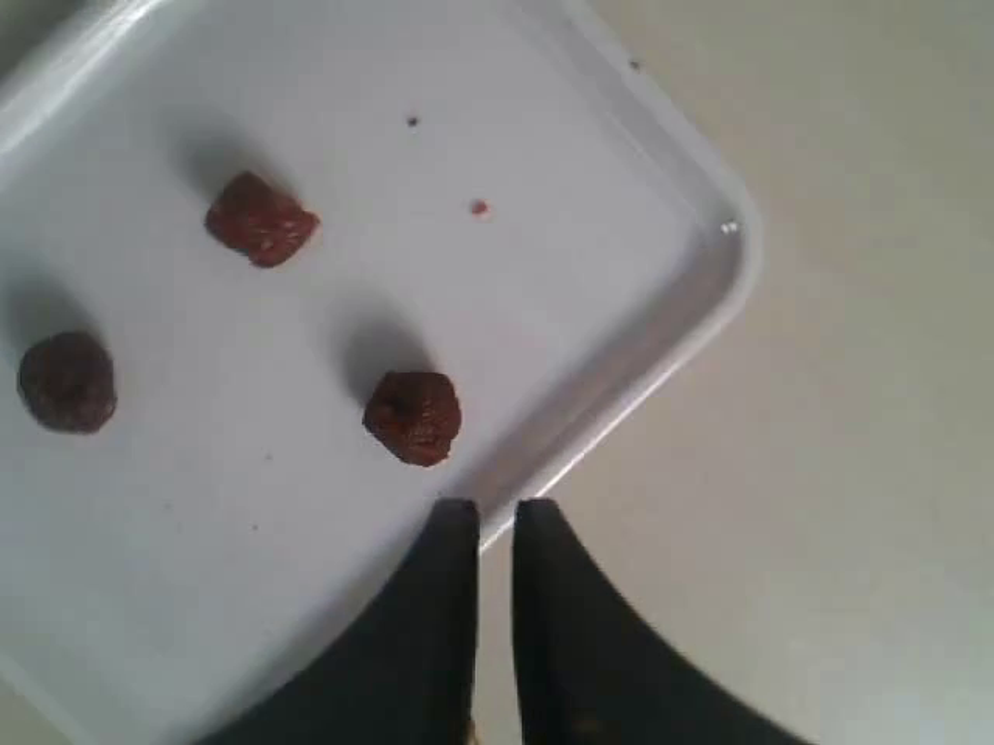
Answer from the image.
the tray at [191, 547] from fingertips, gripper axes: 4in left, 3in down, 4in forward
